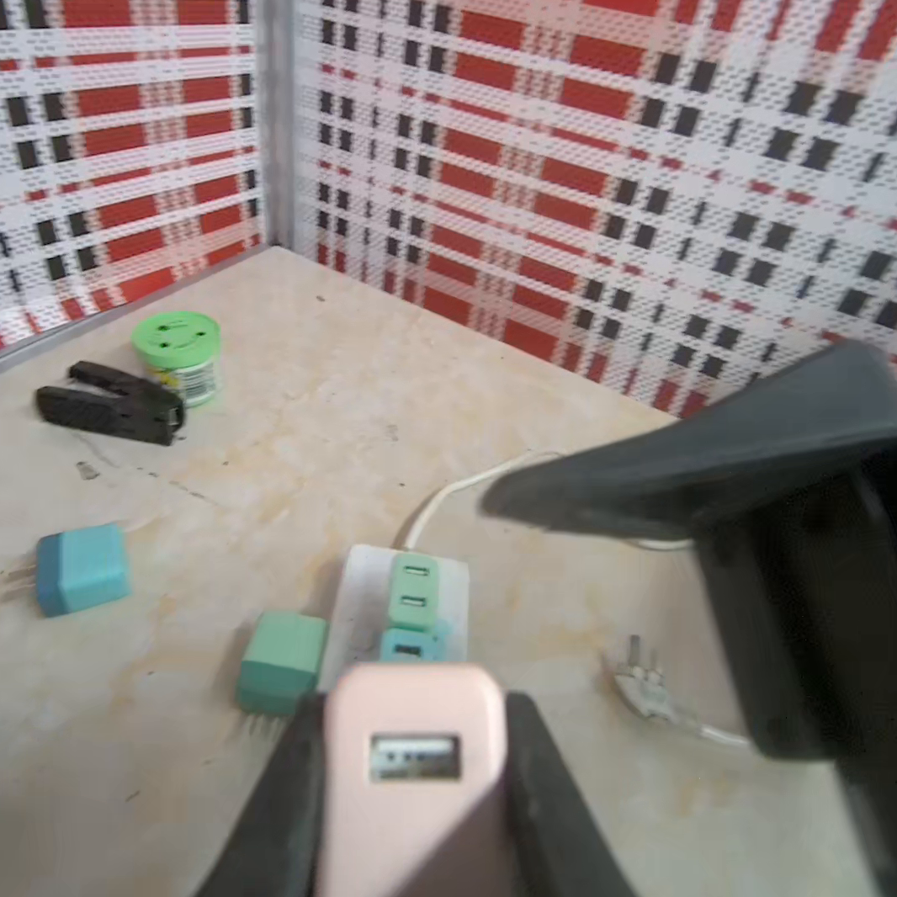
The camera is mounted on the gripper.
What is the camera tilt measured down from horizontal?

41°

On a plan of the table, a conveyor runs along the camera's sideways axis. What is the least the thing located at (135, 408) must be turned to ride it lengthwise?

4°

